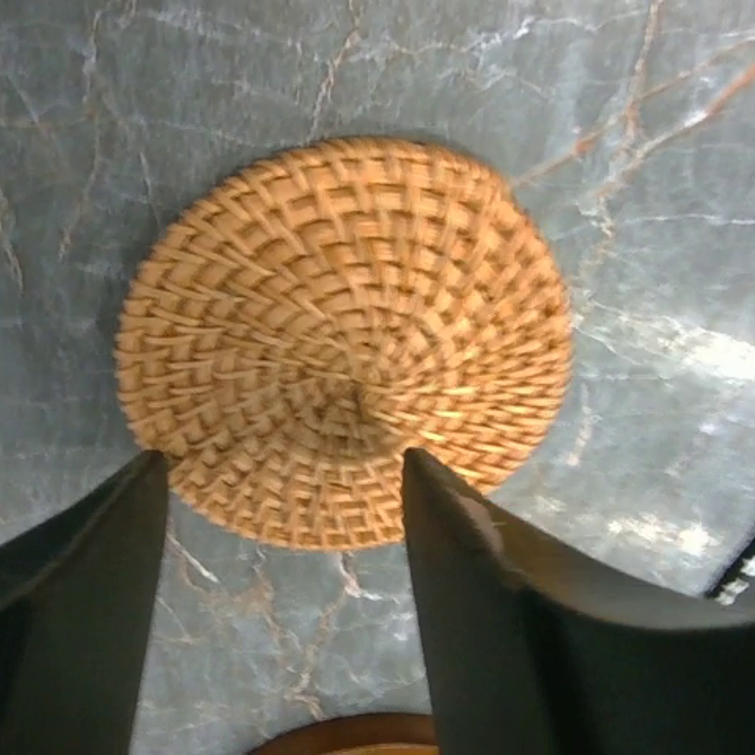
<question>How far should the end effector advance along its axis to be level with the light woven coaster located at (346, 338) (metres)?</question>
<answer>0.015 m</answer>
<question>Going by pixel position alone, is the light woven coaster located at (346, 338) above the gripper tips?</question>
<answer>yes</answer>
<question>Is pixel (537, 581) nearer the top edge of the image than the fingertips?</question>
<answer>no</answer>
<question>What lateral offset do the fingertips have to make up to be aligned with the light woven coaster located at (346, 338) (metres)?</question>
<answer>0.014 m right</answer>
